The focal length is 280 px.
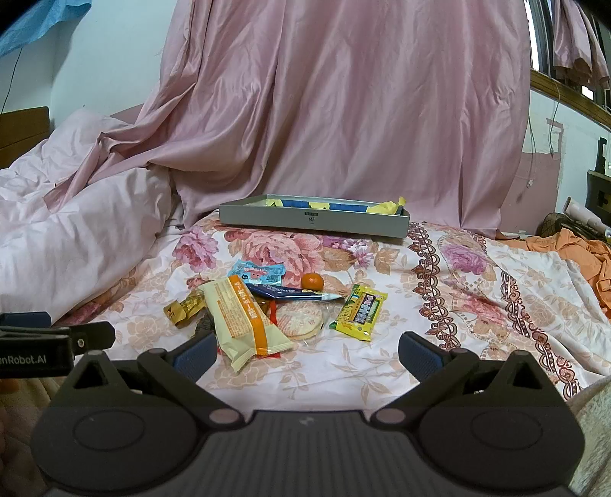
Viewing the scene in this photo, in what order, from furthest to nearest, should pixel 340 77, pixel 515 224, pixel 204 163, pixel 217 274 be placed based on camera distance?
pixel 515 224
pixel 340 77
pixel 204 163
pixel 217 274

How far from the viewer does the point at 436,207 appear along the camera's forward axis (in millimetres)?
762

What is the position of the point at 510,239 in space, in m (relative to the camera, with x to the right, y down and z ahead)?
(0.555, -0.071, 0.627)

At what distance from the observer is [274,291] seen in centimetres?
41.5

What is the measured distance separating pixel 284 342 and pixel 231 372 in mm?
71

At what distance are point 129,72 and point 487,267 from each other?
1228 millimetres

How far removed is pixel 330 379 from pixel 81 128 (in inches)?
35.99

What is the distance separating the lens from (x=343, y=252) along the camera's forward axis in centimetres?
46.6

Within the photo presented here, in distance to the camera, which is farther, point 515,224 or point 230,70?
point 515,224

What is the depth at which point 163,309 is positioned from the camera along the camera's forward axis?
390 millimetres

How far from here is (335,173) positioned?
2.356 feet

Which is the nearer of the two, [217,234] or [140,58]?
[217,234]

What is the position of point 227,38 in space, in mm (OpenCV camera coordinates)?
(-208, -585, 534)

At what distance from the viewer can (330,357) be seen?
0.330m

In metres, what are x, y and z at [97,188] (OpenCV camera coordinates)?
(-0.363, -0.133, 0.376)

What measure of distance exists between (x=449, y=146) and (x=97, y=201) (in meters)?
0.859

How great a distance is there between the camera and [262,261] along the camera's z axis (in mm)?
489

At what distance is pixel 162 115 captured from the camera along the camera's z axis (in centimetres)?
54.5

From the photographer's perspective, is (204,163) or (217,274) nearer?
(217,274)

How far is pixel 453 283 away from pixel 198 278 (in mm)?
446

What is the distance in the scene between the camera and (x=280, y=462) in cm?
4.2

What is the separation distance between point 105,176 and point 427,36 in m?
0.825

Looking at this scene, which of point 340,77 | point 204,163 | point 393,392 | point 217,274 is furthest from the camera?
point 340,77
